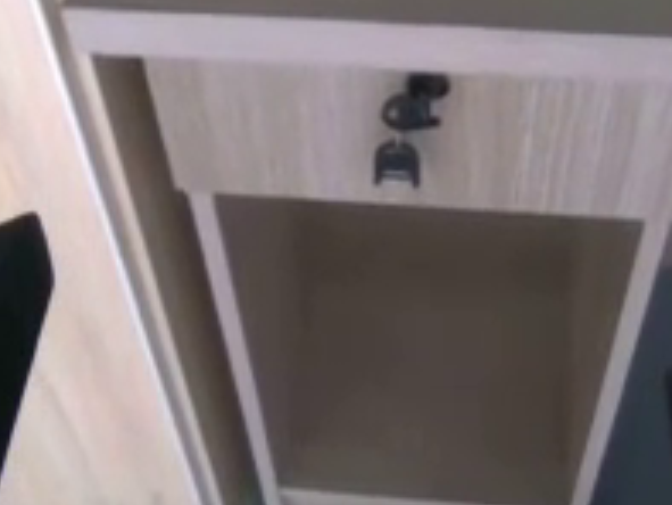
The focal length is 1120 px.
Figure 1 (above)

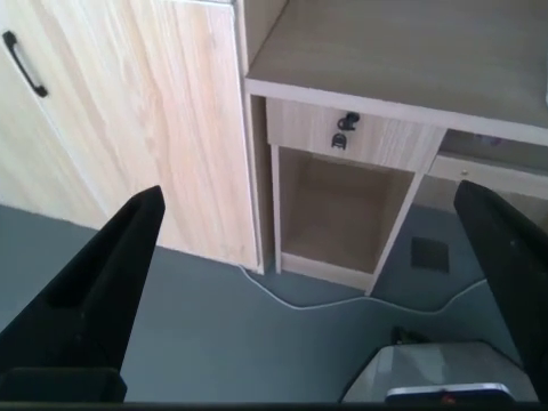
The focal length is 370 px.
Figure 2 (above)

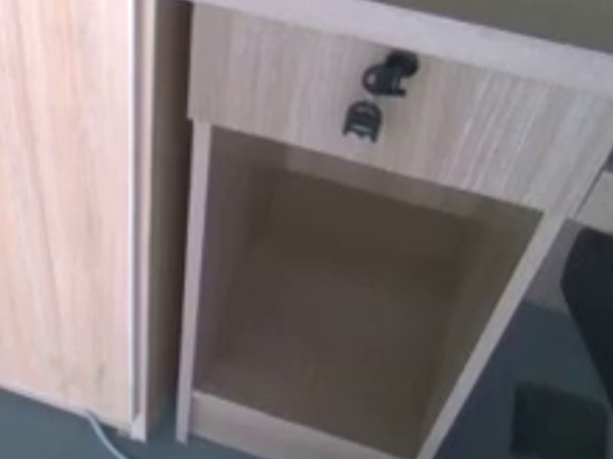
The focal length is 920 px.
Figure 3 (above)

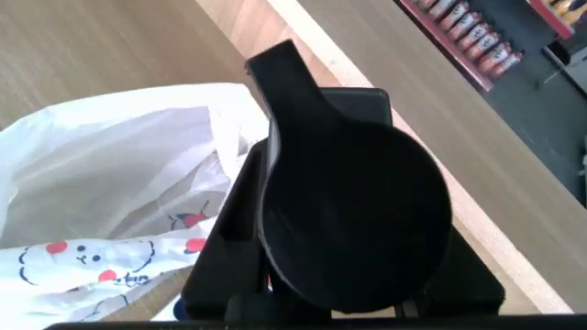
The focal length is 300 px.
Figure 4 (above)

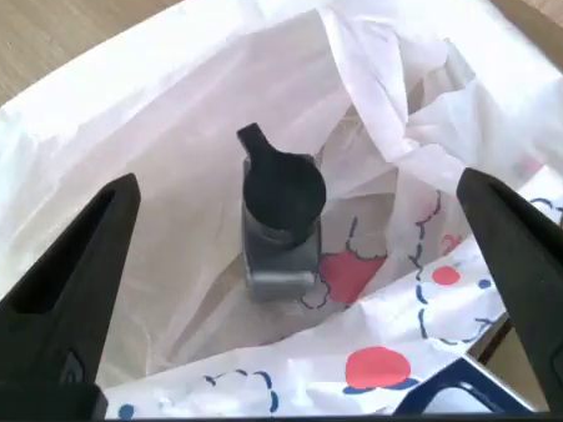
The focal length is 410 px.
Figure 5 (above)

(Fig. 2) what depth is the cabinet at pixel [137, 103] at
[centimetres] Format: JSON {"estimate_cm": 67.5}
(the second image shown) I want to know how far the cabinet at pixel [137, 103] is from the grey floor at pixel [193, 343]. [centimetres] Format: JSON {"estimate_cm": 65.2}
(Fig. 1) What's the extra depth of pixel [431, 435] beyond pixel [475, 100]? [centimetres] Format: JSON {"estimate_cm": 45.2}
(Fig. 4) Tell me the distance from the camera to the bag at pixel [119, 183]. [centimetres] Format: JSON {"estimate_cm": 37.4}
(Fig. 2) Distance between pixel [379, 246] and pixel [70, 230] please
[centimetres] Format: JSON {"estimate_cm": 98.4}
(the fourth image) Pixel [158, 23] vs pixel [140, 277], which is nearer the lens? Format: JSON {"estimate": "pixel [140, 277]"}
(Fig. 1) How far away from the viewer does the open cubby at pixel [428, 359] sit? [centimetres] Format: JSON {"estimate_cm": 106.8}
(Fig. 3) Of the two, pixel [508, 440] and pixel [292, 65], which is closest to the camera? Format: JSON {"estimate": "pixel [292, 65]"}
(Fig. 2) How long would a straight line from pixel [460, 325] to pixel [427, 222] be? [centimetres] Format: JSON {"estimate_cm": 33.9}
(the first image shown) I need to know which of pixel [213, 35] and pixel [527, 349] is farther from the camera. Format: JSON {"estimate": "pixel [527, 349]"}
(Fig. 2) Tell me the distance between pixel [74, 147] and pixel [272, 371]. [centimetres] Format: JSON {"estimate_cm": 72.5}
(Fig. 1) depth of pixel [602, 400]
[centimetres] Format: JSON {"estimate_cm": 80.9}
